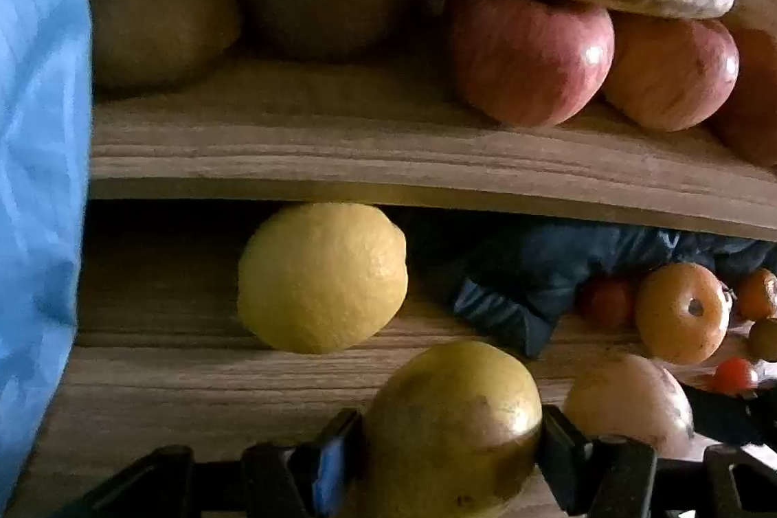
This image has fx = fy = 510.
(1) Which is it for the dark navel to reach the yellow-green pear: farther from the camera, or closer to it?
Solution: Closer
(2) On the screen, to get to the dark blue cloth at <581, 266>, which vertical direction does the yellow-green pear need to take?
Solution: Up
(3) Judging by the photo, is the yellow-green pear more to the left or more to the right than the lemon?
Solution: Right
